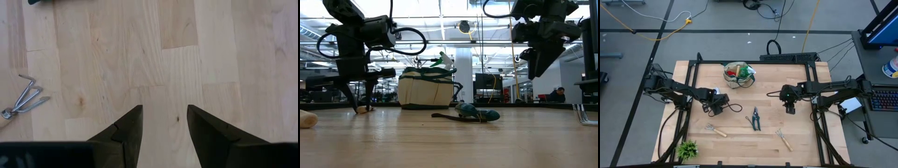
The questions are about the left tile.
the hand rake @ 20,101 left-right relation to gripper:
left
the hand rake @ 20,101 distance along gripper axis:
89 mm
